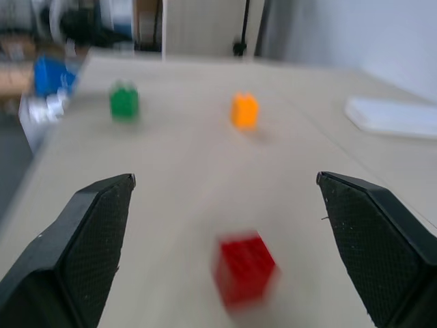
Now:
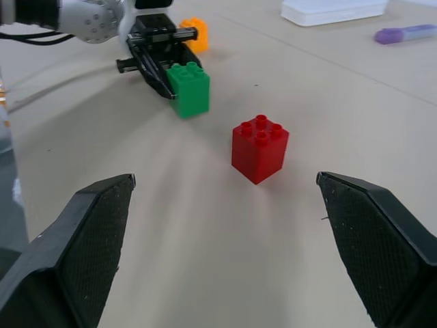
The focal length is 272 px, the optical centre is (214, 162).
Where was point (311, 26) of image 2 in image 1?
[372, 132]
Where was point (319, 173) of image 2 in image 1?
on the gripper
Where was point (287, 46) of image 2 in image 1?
[337, 148]
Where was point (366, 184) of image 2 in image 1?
on the gripper
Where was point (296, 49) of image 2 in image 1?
[345, 155]
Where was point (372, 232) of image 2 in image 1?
on the gripper
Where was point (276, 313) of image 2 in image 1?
out of view
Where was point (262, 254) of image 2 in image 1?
out of view
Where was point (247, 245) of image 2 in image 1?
out of view
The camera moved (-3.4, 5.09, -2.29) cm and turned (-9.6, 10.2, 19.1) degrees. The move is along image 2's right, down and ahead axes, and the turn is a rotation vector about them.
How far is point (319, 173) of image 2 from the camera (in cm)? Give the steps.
Same point in image 1: it moves with the camera, so can't triangulate
Depth ≈ 10.2 cm
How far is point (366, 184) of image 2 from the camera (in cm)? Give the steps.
Same point in image 1: it moves with the camera, so can't triangulate
Depth ≈ 8.0 cm
